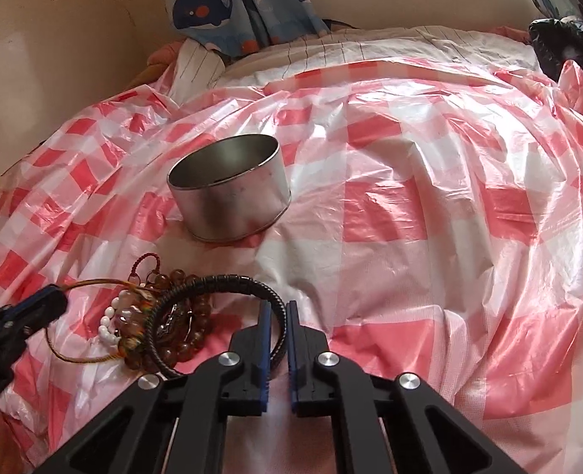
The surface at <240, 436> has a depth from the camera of 94 millimetres.
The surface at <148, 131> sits 500 millimetres from the camera.
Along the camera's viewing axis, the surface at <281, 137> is 309 millimetres out.
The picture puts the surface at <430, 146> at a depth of 176 millimetres.
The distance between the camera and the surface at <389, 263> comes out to 145 millimetres.
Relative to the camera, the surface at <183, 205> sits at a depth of 189 millimetres.
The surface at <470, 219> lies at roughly 119 millimetres from the camera.
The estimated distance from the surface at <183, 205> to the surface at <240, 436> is 164 millimetres.
